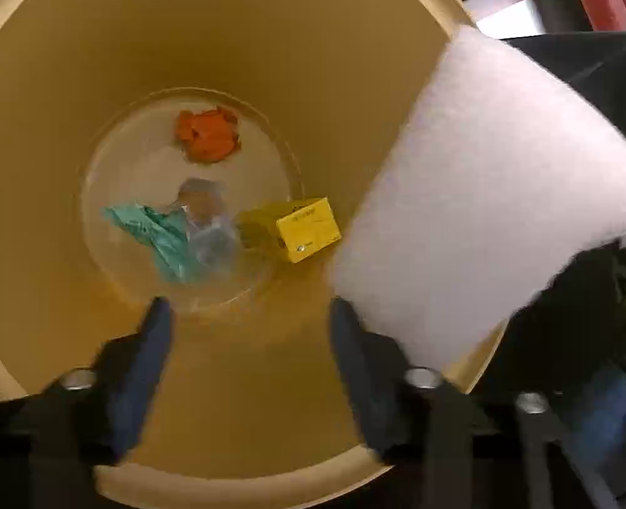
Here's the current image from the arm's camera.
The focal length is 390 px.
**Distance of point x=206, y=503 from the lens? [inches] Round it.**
5 in

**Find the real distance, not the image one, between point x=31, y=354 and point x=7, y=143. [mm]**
84 mm

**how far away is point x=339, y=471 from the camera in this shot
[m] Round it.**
0.16 m

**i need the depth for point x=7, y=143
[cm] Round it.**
11 cm

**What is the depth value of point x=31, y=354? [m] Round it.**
0.12 m

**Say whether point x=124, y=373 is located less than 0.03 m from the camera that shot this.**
No

